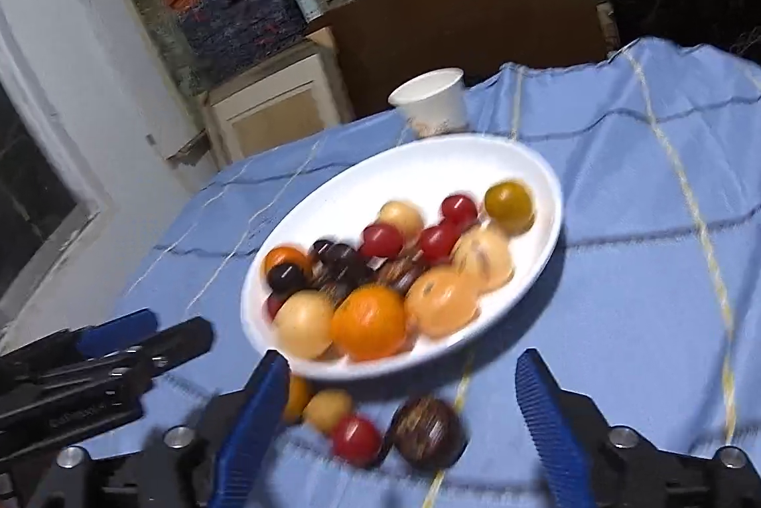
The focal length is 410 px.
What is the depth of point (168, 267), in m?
0.48
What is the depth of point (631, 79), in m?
0.37
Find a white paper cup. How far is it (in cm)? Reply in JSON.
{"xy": [428, 99], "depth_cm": 35.6}
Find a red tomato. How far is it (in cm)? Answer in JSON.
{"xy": [355, 438], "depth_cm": 19.1}
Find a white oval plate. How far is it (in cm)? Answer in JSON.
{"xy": [421, 171], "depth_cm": 38.3}
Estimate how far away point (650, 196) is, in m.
0.27
